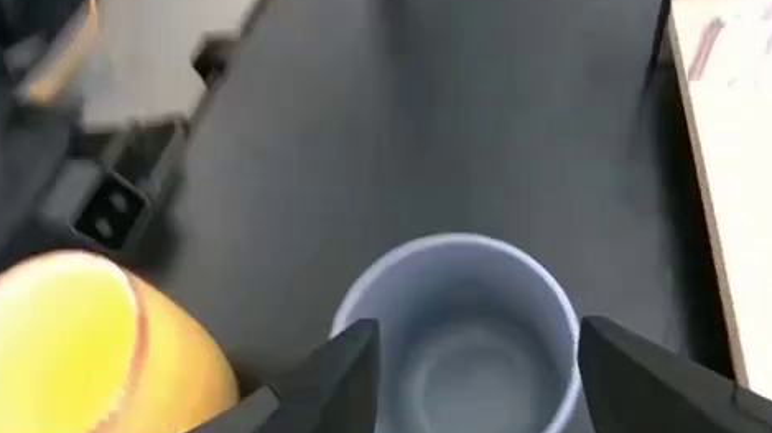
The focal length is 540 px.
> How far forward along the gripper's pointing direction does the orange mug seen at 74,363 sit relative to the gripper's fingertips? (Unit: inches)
Approximately 3.9 inches.
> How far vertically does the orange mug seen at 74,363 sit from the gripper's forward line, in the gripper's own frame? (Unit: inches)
2.7 inches down.
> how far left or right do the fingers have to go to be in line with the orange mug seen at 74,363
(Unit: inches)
6.3 inches to the left.
